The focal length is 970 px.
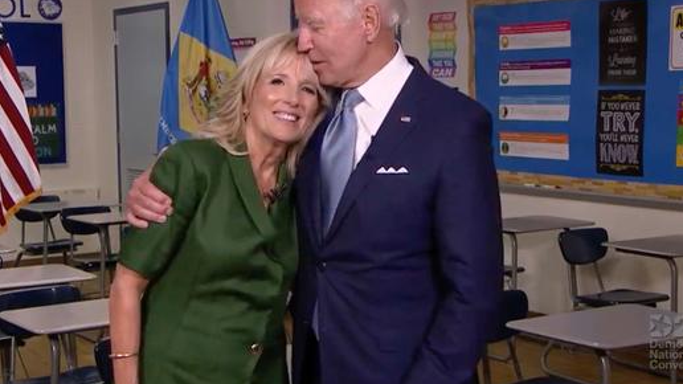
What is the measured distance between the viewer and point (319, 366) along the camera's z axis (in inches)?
68.4

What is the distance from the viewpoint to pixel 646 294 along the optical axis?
5.06 meters

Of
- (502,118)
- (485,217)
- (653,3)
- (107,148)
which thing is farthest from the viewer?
(107,148)

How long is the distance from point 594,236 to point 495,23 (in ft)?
5.51

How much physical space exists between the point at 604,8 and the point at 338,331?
4.34 metres

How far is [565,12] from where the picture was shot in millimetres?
5761

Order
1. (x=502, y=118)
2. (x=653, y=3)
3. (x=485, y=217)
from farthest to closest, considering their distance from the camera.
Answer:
(x=502, y=118) > (x=653, y=3) > (x=485, y=217)

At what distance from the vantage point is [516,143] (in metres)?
6.22

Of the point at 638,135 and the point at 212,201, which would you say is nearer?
the point at 212,201

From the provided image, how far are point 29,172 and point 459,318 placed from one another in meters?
4.65

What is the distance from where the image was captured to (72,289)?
381 cm

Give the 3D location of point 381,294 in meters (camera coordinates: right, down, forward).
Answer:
(0.07, 0.17, 1.64)

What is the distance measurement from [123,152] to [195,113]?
2.07 meters

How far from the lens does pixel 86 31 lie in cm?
891

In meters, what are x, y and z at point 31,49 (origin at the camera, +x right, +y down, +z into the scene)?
(-2.76, -1.26, 8.56)

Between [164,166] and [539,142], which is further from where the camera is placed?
[539,142]

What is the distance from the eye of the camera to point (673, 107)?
5.24 meters

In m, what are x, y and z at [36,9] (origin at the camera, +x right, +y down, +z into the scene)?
(-2.71, -1.62, 8.57)

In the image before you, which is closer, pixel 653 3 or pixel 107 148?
pixel 653 3

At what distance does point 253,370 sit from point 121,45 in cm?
706

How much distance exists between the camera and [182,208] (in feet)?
5.68

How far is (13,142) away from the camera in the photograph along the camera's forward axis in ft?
18.8

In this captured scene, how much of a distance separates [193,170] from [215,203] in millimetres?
73
